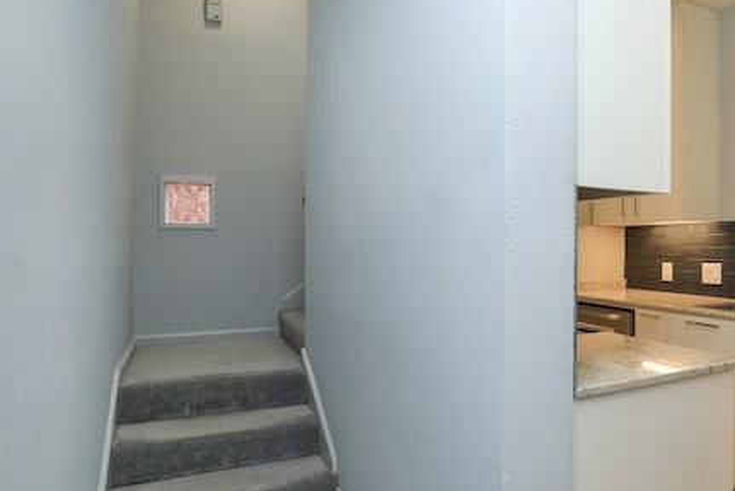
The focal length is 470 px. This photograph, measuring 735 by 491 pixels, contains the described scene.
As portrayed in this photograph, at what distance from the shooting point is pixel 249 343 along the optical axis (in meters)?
3.57

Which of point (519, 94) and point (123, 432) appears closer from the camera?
point (519, 94)

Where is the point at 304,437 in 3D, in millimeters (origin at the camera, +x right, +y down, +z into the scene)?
(-309, 1004, 2524)

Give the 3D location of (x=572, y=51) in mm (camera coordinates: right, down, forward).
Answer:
(498, -469, 1075)

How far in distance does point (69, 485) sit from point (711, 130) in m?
3.57

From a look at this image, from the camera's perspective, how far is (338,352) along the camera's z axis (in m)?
2.21

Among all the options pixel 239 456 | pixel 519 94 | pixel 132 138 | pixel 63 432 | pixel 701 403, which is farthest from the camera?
pixel 132 138

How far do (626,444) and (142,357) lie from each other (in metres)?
2.93

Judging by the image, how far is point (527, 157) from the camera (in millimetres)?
1040

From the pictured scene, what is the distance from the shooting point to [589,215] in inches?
124

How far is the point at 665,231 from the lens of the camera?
3.07 metres

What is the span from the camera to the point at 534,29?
1.04 metres

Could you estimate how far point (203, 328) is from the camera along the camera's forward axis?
3756mm

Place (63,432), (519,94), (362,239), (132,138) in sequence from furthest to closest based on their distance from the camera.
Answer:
(132,138) → (362,239) → (63,432) → (519,94)

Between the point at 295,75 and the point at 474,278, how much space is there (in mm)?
3299

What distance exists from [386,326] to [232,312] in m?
2.44

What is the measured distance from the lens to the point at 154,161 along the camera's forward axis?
366 cm

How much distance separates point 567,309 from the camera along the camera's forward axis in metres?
1.08

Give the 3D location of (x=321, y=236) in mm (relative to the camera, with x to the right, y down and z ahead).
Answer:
(-213, -47, 2439)

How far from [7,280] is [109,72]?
1528mm

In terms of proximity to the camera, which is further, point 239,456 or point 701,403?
point 239,456

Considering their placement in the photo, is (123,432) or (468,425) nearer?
(468,425)

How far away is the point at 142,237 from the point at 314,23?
6.73 feet
